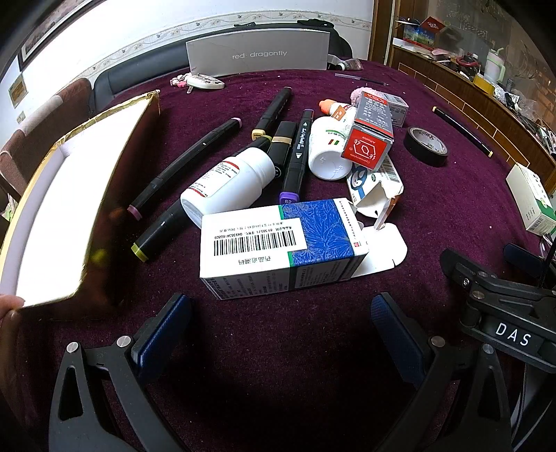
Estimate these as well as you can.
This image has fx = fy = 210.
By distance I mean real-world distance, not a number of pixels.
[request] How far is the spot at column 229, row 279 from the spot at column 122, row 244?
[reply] ~11.8 centimeters
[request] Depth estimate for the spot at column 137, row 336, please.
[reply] Approximately 7.3 centimeters.
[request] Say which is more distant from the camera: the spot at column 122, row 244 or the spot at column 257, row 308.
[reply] The spot at column 122, row 244.
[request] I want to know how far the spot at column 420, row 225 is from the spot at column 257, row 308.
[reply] roughly 14.8 centimeters
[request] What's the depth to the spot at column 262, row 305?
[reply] Close to 12.5 centimeters.
